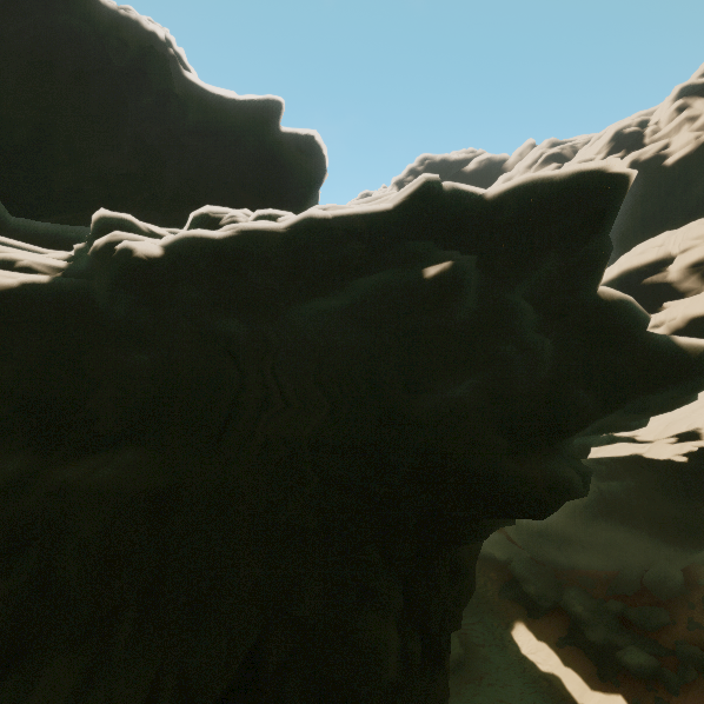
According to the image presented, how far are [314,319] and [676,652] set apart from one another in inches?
866

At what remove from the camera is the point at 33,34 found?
1045 inches

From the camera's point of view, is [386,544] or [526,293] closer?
[386,544]

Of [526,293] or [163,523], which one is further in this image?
[526,293]

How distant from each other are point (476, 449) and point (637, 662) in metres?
17.7

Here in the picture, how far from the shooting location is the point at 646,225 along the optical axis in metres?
40.6

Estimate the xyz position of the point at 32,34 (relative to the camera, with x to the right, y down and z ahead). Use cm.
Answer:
(-2163, -2150, 2657)

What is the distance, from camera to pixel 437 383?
6865 mm

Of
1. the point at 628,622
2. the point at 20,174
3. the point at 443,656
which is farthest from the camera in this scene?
the point at 20,174

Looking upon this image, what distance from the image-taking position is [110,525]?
712cm

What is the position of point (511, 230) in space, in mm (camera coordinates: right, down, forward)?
(3324, -2524, 7785)

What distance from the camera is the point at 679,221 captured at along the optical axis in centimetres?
3945

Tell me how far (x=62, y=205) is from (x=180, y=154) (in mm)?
10303

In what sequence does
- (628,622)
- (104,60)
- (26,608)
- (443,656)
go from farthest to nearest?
(104,60), (628,622), (443,656), (26,608)

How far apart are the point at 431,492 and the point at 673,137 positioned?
54.0 metres

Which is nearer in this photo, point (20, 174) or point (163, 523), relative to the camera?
point (163, 523)

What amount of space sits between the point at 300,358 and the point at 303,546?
149 inches

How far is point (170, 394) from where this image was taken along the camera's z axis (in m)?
9.42

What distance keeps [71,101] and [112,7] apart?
9.41 metres

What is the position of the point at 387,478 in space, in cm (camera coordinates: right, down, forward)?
(70, 243, 716)

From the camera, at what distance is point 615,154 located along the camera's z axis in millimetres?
46099

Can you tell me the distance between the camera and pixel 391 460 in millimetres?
7173

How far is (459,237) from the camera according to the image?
826 cm
